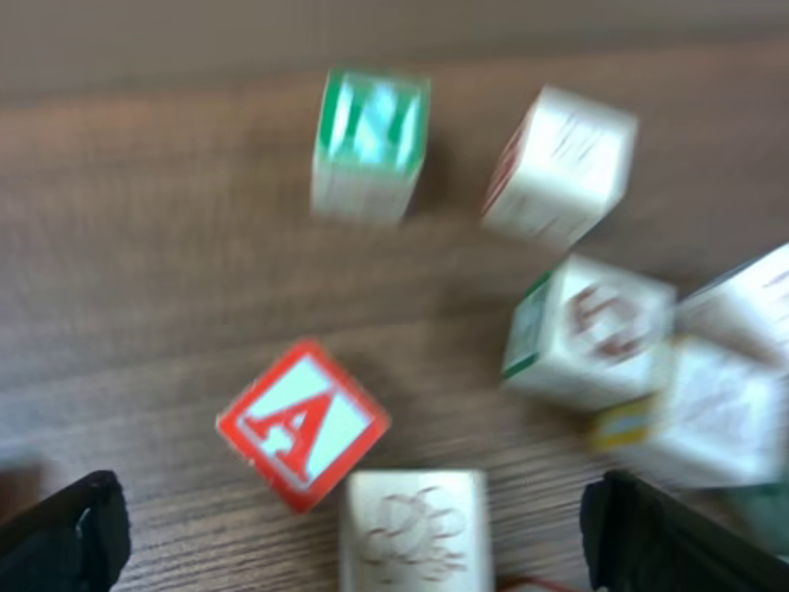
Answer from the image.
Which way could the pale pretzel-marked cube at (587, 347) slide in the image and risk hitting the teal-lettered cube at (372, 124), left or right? Left.
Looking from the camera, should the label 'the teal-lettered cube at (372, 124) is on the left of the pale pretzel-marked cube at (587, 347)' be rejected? No.
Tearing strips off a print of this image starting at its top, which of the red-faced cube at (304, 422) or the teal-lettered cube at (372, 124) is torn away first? The teal-lettered cube.
